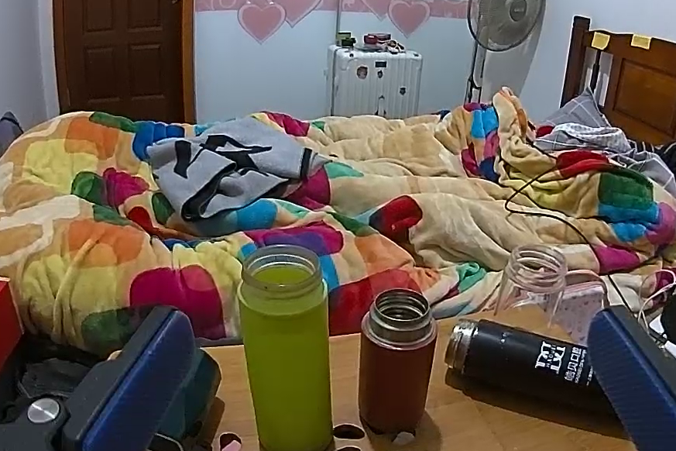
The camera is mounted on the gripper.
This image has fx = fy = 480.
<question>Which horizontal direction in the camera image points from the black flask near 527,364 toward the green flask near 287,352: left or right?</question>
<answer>left</answer>
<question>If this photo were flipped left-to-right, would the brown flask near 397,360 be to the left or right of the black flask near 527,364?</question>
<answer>right</answer>
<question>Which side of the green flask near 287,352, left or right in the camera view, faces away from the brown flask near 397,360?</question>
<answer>left</answer>
